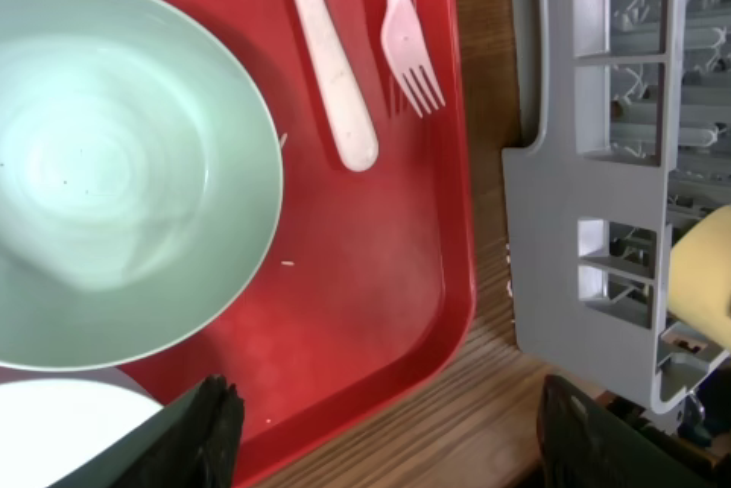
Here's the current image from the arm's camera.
What's the forward offset of the white fork at <405, 43> from the fingertips along the tool axis? Answer in centimeters.

18.8 centimetres from the fingertips.

In the wrist view, how should the gripper be shifted to sit in line with the white fork at <405, 43>? Answer in centimeters.

Approximately 0.8 centimetres to the right and 4.6 centimetres up.

